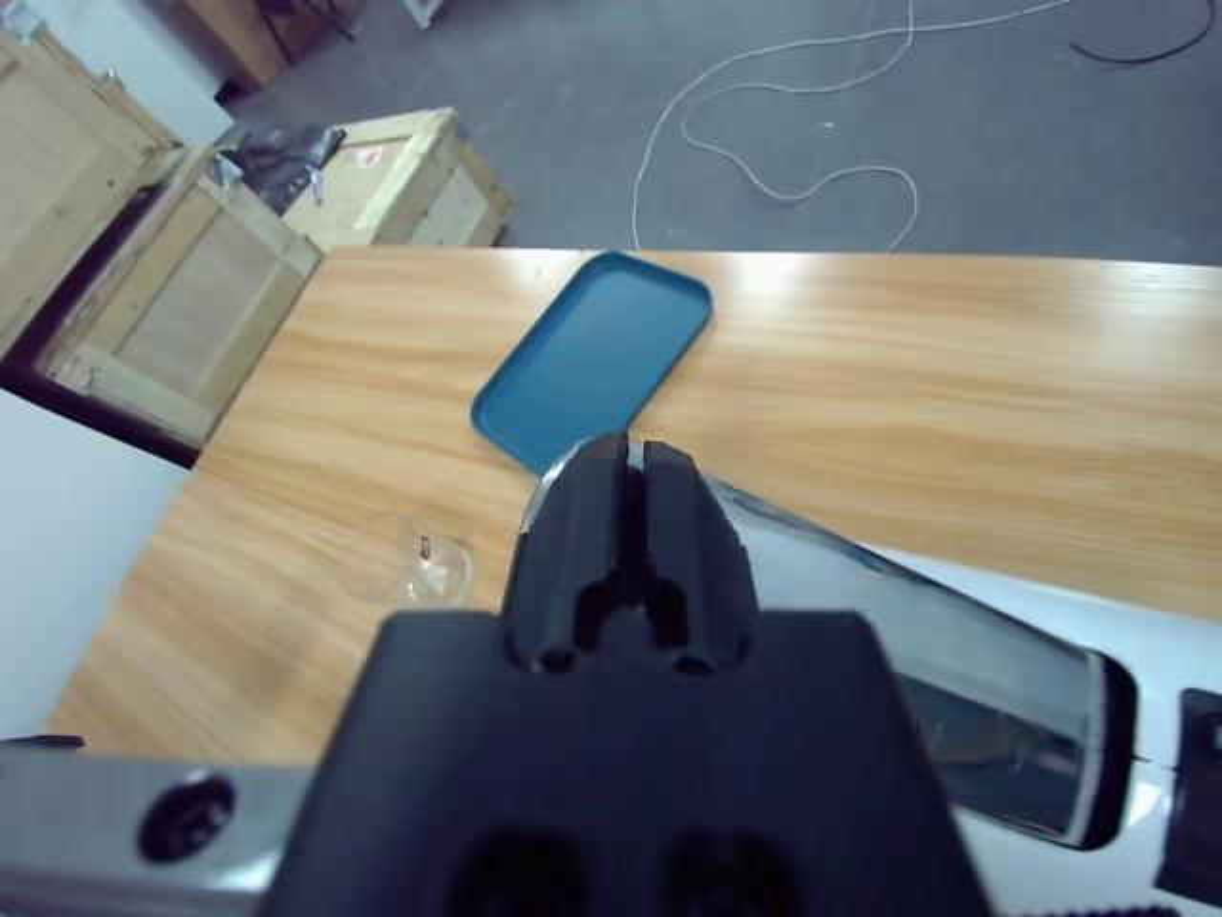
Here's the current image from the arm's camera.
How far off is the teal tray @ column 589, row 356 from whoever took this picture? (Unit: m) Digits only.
0.554

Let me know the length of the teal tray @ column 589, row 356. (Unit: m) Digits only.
0.235

